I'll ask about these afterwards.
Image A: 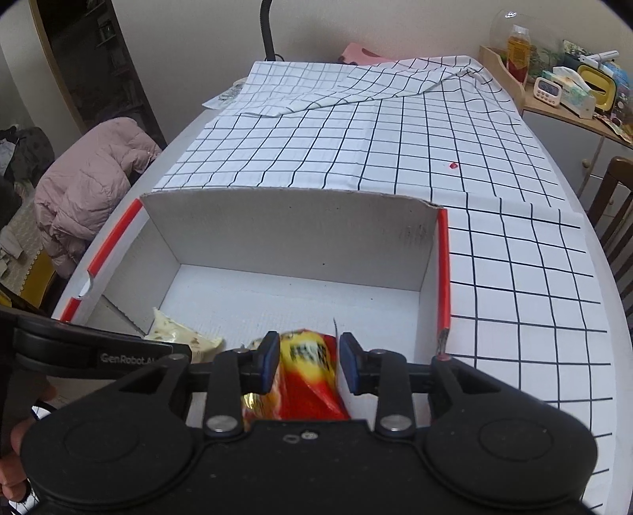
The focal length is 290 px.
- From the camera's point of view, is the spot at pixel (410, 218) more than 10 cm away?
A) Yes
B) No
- A) Yes
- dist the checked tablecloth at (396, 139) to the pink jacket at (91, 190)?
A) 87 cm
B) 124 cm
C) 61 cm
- A) 87 cm
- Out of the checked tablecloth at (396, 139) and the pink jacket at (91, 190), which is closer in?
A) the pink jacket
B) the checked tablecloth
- B) the checked tablecloth
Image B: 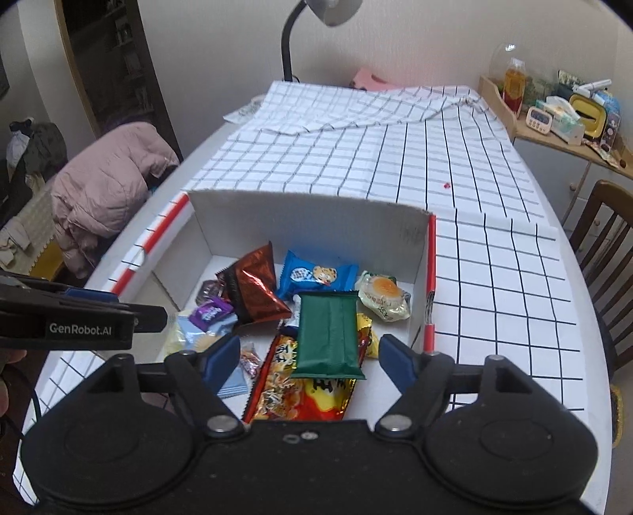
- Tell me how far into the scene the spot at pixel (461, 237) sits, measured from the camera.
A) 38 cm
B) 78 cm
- A) 38 cm
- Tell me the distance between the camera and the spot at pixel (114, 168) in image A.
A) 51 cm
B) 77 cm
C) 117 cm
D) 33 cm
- B) 77 cm
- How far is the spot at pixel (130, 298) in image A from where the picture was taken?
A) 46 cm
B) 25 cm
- B) 25 cm
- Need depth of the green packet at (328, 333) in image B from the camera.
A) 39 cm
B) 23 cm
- B) 23 cm
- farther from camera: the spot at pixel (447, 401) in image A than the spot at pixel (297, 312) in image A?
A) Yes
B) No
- B) No
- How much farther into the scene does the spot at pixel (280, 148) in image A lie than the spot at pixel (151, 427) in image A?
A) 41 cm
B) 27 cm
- A) 41 cm
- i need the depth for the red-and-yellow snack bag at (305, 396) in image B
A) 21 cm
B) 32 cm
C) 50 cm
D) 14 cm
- A) 21 cm
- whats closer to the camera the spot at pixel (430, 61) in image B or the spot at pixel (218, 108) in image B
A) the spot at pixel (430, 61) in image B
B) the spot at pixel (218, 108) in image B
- A) the spot at pixel (430, 61) in image B
